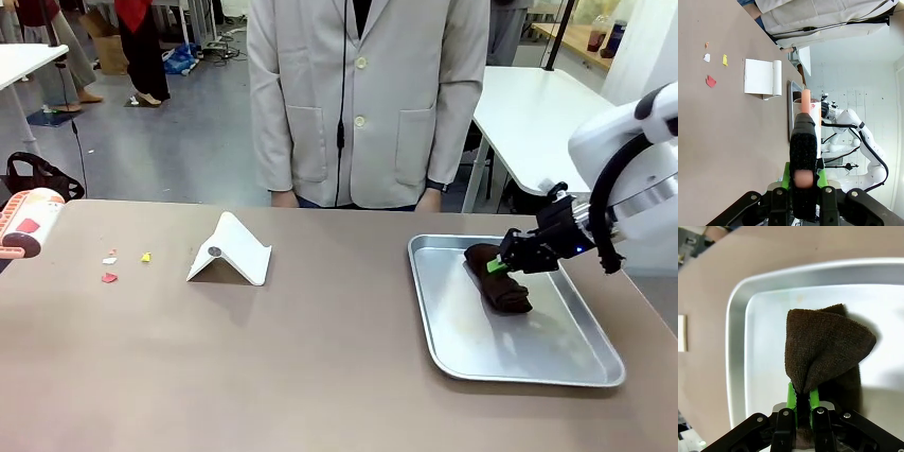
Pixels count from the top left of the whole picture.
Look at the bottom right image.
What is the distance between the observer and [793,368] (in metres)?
0.13

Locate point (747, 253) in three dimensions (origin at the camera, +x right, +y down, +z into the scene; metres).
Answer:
(-0.073, -0.143, 0.259)

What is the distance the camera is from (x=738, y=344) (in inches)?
10.15

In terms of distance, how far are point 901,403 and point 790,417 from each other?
0.376 ft

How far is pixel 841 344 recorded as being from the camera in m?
0.13

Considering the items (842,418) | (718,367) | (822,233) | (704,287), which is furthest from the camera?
(704,287)

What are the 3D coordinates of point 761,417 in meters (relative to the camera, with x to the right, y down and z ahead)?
(-0.019, 0.049, 0.098)

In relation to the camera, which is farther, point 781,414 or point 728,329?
point 728,329

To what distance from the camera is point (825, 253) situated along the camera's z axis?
177 mm

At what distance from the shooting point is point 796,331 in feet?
0.43

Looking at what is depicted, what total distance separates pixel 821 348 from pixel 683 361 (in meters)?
0.52

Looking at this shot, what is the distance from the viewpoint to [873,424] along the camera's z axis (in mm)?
83

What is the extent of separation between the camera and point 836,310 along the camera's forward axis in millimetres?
164

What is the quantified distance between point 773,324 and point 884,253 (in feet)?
0.52

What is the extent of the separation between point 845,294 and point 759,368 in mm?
157

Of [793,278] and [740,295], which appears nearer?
[793,278]

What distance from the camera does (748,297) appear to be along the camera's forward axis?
0.802 ft
